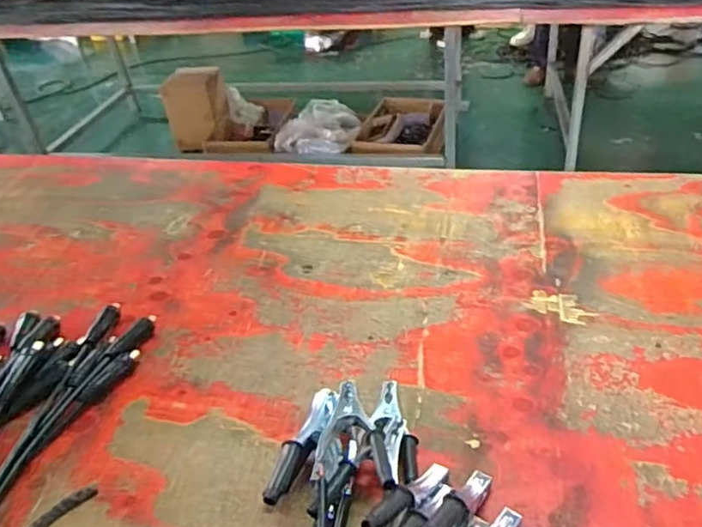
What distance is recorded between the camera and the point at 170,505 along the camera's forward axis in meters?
0.66

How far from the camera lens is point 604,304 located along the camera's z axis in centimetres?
82.7

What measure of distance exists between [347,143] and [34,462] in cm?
233.2

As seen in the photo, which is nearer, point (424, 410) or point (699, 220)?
point (424, 410)

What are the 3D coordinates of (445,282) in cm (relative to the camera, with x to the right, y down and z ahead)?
(15.2, 3.0, 91.3)

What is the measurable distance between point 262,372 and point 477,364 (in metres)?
0.29

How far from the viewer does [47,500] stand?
68.2 centimetres

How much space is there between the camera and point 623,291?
845 millimetres

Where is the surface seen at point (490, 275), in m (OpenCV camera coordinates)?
(0.224, 0.018, 0.913)

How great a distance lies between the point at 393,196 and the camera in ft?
3.73

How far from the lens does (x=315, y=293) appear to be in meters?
0.93

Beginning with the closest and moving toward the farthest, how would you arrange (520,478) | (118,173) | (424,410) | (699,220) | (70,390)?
(520,478) < (424,410) < (70,390) < (699,220) < (118,173)

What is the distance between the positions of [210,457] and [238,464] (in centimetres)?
3.7

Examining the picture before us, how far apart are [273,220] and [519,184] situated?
1.602 feet

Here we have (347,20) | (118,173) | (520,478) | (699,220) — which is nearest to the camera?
(520,478)

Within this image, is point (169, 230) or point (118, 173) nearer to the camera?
point (169, 230)

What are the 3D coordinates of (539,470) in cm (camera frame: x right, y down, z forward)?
(21.0, 23.0, 63.2)

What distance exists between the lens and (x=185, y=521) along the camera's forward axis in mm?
640

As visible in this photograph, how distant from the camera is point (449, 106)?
255.0 cm

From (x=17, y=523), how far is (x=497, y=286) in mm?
680

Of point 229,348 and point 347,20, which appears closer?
point 229,348

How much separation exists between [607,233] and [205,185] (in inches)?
31.97

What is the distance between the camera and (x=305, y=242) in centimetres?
105.0
